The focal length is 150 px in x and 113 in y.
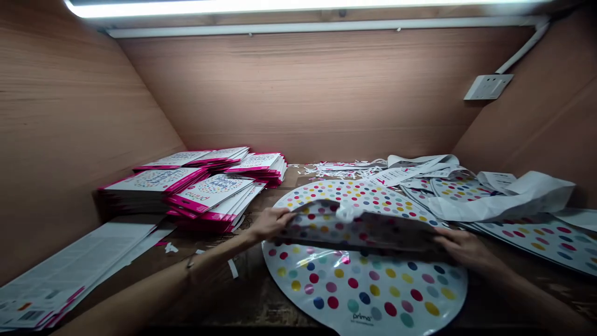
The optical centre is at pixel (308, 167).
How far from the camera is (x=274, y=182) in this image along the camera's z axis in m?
0.53

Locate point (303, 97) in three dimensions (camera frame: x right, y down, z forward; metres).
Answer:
(-0.017, -0.348, 0.549)

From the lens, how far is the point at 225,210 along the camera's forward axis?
35.9 cm

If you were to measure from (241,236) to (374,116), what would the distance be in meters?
0.69

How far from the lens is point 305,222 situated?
1.062ft

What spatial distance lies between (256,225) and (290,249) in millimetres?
121

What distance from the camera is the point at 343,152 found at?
0.69 metres

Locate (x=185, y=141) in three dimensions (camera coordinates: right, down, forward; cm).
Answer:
(-51.6, -14.6, 62.0)

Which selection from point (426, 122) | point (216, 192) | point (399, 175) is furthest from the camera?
point (426, 122)

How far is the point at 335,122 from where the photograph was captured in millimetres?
613

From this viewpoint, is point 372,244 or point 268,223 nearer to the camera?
point 268,223

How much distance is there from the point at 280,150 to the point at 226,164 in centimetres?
25.2

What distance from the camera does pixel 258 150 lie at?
2.189 ft

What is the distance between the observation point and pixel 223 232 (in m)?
0.36

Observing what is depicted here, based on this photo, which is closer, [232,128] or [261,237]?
[261,237]

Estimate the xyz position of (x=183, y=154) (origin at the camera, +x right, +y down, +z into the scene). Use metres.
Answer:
(-0.467, -0.064, 0.553)

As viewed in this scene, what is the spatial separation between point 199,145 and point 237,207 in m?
0.46

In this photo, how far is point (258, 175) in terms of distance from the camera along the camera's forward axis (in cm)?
49.8

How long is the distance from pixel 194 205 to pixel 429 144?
3.290ft

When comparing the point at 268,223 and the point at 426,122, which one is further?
the point at 426,122

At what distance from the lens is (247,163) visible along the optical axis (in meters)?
0.50

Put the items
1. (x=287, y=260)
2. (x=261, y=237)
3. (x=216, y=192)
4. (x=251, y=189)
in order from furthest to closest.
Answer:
1. (x=251, y=189)
2. (x=216, y=192)
3. (x=287, y=260)
4. (x=261, y=237)

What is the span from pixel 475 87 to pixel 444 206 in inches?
20.64
